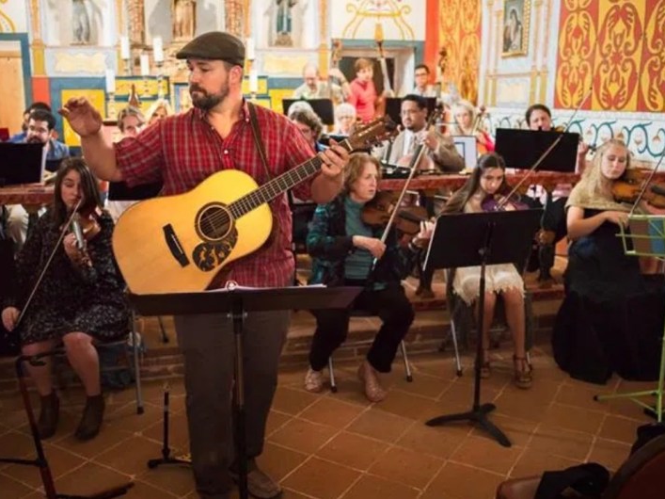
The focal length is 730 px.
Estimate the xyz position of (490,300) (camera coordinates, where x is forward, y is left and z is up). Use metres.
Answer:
(4.44, -0.95, -0.31)

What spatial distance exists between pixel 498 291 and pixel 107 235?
2.29 meters

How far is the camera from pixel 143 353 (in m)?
4.42

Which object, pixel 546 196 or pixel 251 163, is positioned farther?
pixel 546 196

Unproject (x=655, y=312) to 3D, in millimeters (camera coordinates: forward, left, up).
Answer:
(4484, -1959, -380)

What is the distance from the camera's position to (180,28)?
35.9ft

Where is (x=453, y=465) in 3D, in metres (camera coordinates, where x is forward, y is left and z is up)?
(3.44, -0.57, -1.01)

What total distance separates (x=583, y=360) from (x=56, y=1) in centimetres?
916

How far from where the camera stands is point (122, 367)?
4.33 meters

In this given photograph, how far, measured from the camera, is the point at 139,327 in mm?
4843

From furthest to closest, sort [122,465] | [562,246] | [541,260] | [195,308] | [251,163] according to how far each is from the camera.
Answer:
[562,246] → [541,260] → [122,465] → [251,163] → [195,308]

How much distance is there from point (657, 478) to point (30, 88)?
10572 millimetres

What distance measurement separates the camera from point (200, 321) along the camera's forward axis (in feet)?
8.64

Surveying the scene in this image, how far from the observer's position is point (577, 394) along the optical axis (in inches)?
169

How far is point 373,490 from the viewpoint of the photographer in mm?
3212

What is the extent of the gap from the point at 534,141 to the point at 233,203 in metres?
3.44

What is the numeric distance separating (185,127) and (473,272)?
7.85 feet

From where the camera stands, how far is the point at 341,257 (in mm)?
4056

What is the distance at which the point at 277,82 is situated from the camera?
11326 millimetres

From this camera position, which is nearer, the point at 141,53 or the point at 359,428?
the point at 359,428

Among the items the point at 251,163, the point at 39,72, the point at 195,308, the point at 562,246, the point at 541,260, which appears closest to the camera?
the point at 195,308

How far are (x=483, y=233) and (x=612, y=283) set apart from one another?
4.62 feet
